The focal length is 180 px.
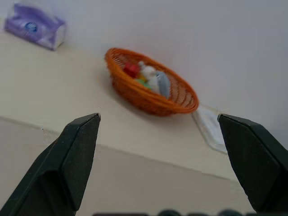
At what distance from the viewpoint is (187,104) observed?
0.492 meters

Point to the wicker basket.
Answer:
(153, 90)

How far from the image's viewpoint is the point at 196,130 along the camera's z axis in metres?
0.502

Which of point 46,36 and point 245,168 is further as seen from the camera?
point 46,36

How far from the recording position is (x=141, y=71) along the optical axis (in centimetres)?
45.2

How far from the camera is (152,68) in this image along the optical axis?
1.499 ft

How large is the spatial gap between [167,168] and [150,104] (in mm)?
149

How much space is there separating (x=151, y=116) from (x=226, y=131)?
0.347 metres

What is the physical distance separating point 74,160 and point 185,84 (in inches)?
21.26

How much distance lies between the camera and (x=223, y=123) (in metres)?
0.099

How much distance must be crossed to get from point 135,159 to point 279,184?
9.93 inches

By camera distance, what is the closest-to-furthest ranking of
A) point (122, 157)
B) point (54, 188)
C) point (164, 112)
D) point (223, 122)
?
point (54, 188) → point (223, 122) → point (122, 157) → point (164, 112)

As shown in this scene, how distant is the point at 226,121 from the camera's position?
0.095m

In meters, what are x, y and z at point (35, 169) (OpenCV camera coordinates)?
(-0.036, 0.021, 0.059)

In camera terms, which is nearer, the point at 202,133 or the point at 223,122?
the point at 223,122

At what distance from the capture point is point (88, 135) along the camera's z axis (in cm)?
8.4

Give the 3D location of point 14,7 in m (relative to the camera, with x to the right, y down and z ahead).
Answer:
(-0.335, -0.262, 0.456)

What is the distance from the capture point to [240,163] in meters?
0.081
